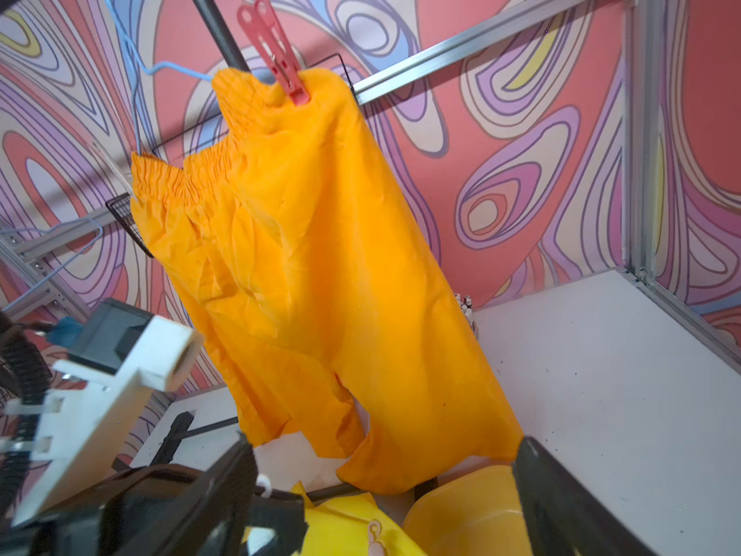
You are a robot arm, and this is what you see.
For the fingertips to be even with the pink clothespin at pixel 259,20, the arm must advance seventeen centimetres.
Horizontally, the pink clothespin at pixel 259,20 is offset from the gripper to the left.
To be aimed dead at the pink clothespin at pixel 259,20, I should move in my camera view up.
